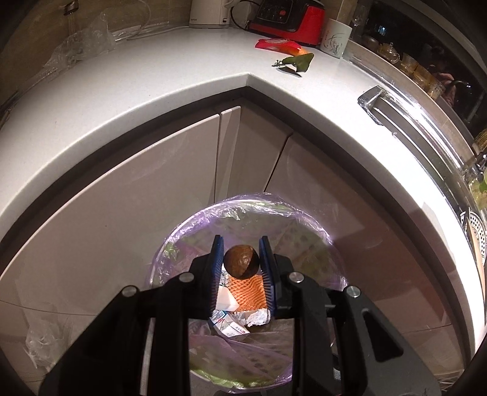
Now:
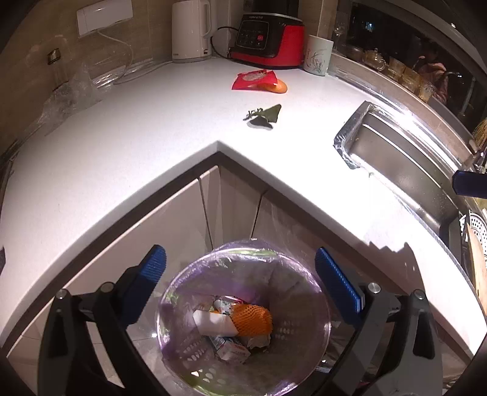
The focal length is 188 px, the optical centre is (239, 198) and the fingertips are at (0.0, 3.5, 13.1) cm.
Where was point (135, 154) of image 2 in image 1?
[156, 75]
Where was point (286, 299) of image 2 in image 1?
[297, 265]
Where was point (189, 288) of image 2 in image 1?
[192, 242]
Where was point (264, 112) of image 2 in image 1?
[296, 58]
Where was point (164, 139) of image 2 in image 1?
[191, 67]
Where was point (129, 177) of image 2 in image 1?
[149, 89]
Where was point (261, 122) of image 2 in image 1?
[289, 71]
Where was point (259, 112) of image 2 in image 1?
[290, 59]
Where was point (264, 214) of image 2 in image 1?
[286, 161]
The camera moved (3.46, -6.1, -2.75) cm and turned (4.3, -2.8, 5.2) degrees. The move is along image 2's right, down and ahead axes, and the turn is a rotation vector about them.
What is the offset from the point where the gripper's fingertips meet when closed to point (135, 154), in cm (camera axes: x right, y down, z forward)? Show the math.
In image 1: (156, 75)
Lens distortion: too large to triangulate
Depth ~ 20.4 cm
Right of the camera ~ -13.1 cm
Down from the camera ~ -5.5 cm
Offset = (right, down, depth) - fingertips = (-13.1, -5.5, 20.4) - (0.0, 3.5, 13.1) = (-13.1, -9.0, 7.3) cm
Would the fingertips close on that exact spot? no
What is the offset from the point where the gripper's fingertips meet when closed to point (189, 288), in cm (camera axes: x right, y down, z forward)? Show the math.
In image 1: (192, 242)
Lens distortion: too large to triangulate
Depth ~ 27.4 cm
Right of the camera ~ -8.2 cm
Down from the camera ~ 14.7 cm
Offset = (right, down, depth) - fingertips = (-8.2, 14.7, 27.4) - (0.0, 3.5, 13.1) = (-8.2, 11.2, 14.3) cm
Would the fingertips close on that exact spot? no
